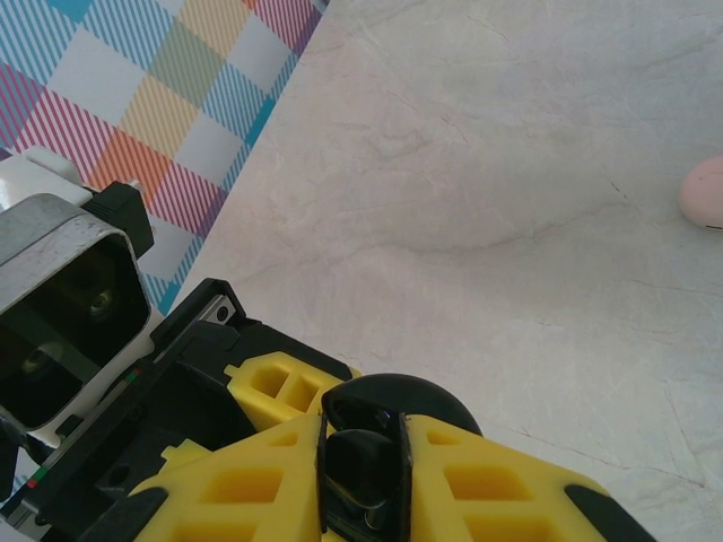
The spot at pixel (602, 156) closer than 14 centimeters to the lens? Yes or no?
No

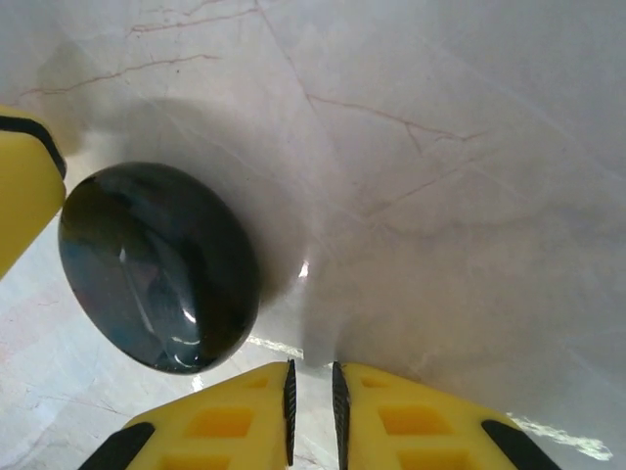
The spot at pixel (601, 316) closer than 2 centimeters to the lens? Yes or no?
No

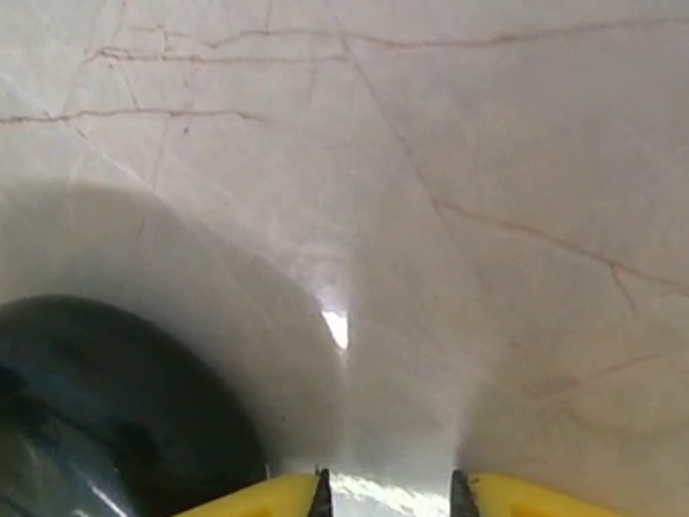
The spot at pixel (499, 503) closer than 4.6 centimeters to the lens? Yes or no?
No

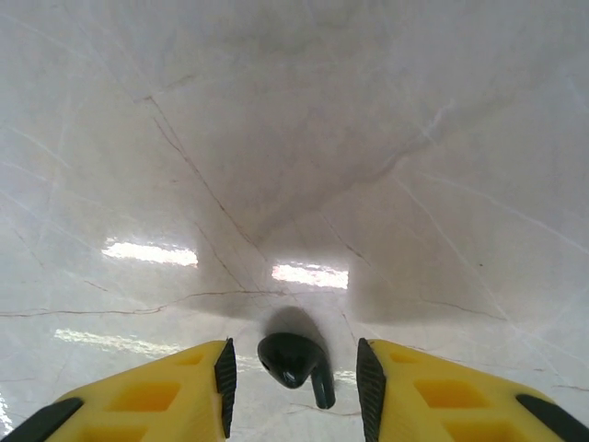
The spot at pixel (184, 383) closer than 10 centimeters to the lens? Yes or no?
Yes

